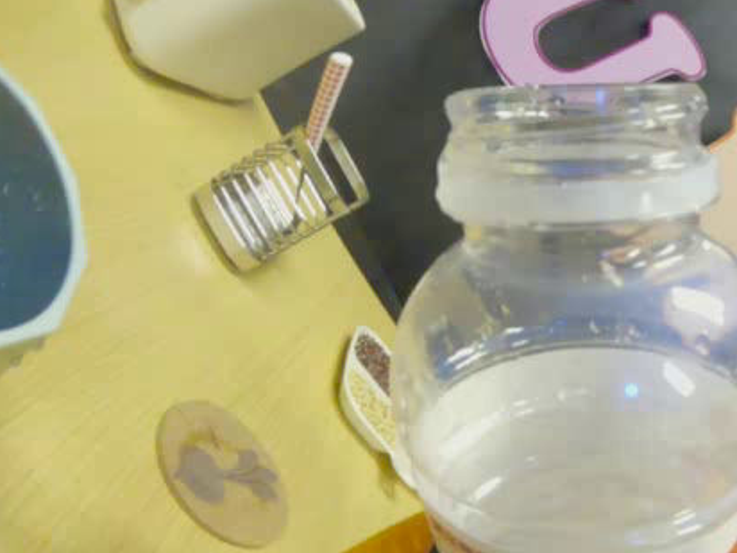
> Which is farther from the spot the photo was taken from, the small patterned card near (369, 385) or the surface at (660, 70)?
The surface at (660, 70)
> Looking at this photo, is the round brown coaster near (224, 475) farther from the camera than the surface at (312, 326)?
No
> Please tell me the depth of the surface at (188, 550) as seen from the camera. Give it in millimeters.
192 millimeters
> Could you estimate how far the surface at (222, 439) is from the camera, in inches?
10.2 inches
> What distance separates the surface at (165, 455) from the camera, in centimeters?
21.9 centimeters
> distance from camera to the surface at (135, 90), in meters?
0.390 meters
